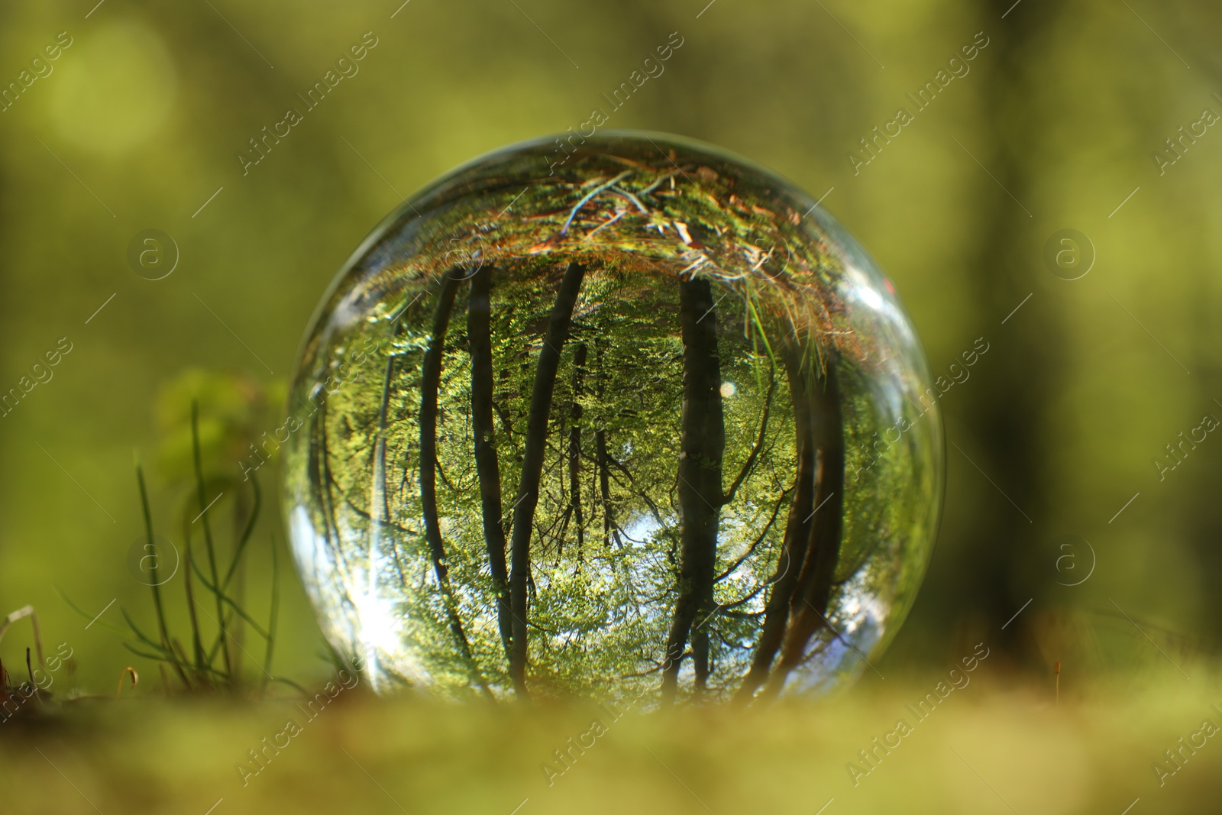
> gripper aperture needed for the glass sphere?
~0.080 metres.
> What's the depth of the glass sphere in this frame?
~0.109 metres.
